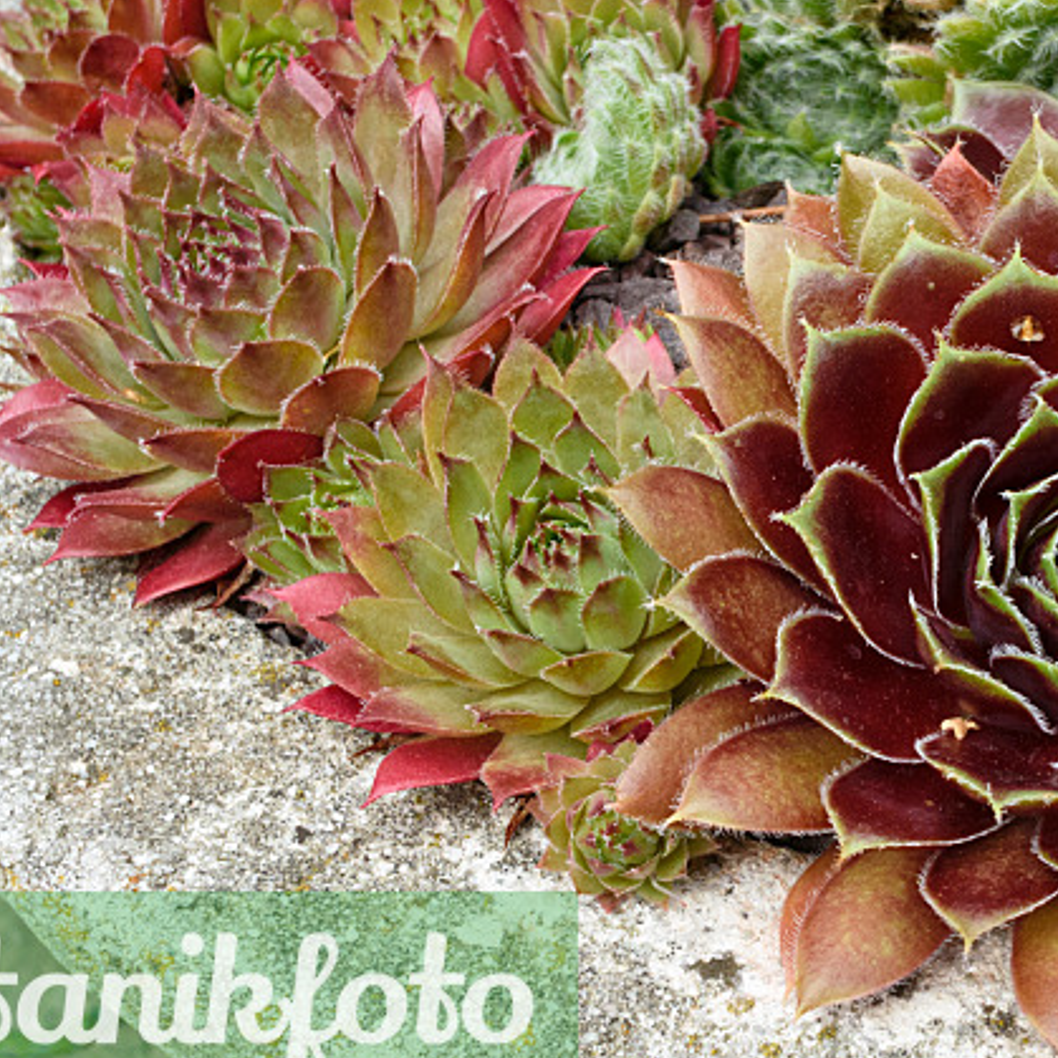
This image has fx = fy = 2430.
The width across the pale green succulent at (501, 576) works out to 8 cm.
